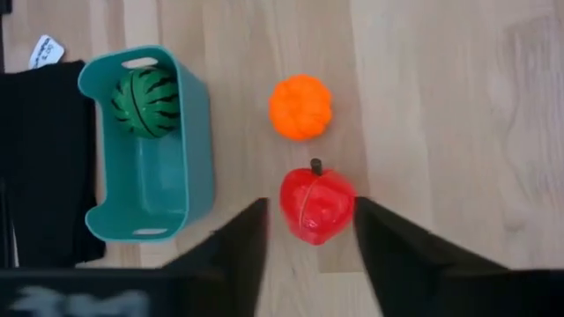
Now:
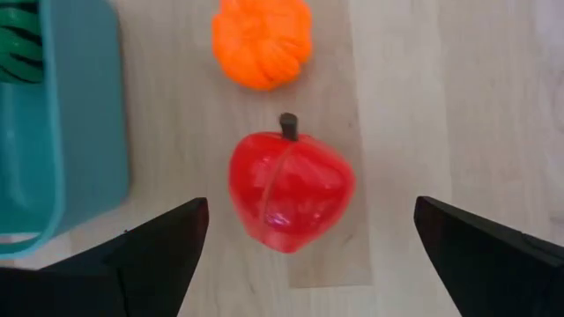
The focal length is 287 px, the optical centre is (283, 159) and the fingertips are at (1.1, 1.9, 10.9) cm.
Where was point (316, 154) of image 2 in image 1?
[333, 184]
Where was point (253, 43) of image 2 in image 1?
[294, 116]
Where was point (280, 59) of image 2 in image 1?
[311, 125]
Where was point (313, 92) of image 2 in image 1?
[334, 139]
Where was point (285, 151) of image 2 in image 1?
[314, 182]
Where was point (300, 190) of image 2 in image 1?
[323, 206]
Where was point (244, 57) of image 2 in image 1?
[288, 123]
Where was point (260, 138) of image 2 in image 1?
[299, 173]
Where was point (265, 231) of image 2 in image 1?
[303, 231]
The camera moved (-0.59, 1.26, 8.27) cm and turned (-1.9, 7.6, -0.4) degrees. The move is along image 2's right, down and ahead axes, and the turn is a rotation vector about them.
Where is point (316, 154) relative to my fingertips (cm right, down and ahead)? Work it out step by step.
In image 1: (333, 184)
Lens distortion: small
Corrected for the turn = (333, 184) rotated by (1.9, -7.6, 0.4) degrees = (294, 174)
Disparity in x = 294 - 316 = -22 px
Pixels from centre = 294 - 283 = 11 px
Depth = (focal length * move right - pixels from centre * move ahead) / disparity = (287 * (-0.59) - 11 * 8.27) / (-22) = (-169.33 - 90.97) / (-22) = -260.3 / (-22) = 11.8 cm
Right of the camera = (x - centre x) * depth / focal length = (316 - 283) * 11.8 / 287 = 1.4 cm
Down from the camera = (y - centre y) * depth / focal length = (154 - 159) * 11.8 / 287 = -0.2 cm
Offset = (right, down, depth) - fingertips = (1.4, -0.2, 11.8) - (1.1, 1.9, 10.9) = (0.3, -2.1, 0.9) cm
Would the fingertips close on that exact spot? no
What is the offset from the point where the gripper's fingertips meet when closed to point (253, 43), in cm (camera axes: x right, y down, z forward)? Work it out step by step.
In image 1: (294, 116)
Lens distortion: small
Corrected for the turn = (294, 116) rotated by (1.9, -7.6, 0.4) degrees = (256, 106)
Disparity in y = 106 - 43 = 63 px
Pixels from centre = 106 - 159 = -53 px
Depth = (focal length * move down - pixels from centre * move ahead) / disparity = (287 * 1.26 - (-53) * 8.27) / 63 = (361.62 - (-438.31)) / 63 = 799.93 / 63 = 12.7 cm
Right of the camera = (x - centre x) * depth / focal length = (253 - 283) * 12.7 / 287 = -1.3 cm
Down from the camera = (y - centre y) * depth / focal length = (43 - 159) * 12.7 / 287 = -5.1 cm
Offset = (right, down, depth) - fingertips = (-1.3, -5.1, 12.7) - (1.1, 1.9, 10.9) = (-2.4, -7.0, 1.8) cm
Would the fingertips close on that exact spot? no
